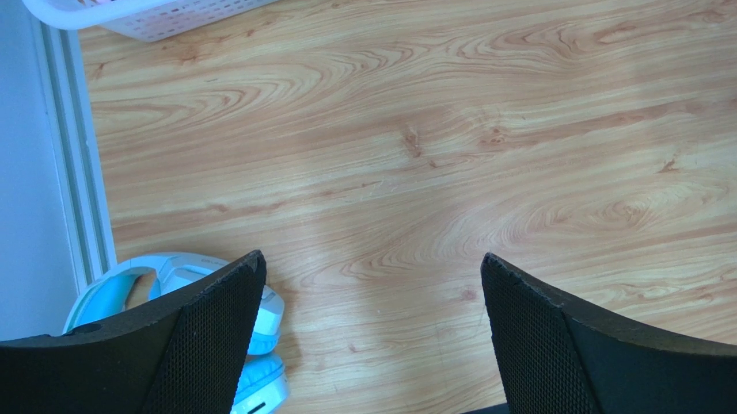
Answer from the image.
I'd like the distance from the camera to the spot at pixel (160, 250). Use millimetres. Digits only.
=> 379
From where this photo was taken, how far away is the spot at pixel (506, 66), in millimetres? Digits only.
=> 406
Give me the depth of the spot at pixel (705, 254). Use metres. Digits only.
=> 0.400
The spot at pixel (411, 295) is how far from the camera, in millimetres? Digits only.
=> 386
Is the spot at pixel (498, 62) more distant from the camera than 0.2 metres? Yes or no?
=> yes
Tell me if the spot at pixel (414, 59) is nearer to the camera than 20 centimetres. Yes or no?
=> no
